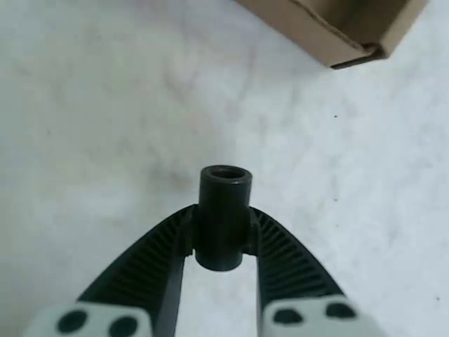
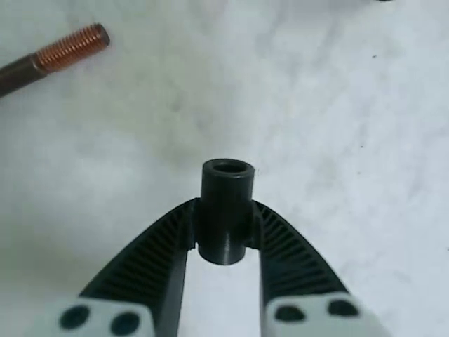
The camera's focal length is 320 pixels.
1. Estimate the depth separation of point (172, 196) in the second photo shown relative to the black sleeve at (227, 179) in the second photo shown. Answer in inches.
1.6
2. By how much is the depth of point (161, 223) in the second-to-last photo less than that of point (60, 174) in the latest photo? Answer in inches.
1.3
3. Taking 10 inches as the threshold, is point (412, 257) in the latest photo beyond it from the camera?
no
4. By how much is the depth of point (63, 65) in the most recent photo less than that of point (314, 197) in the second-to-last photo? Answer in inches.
0.9
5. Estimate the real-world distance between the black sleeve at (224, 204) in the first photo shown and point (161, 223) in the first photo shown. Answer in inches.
1.0
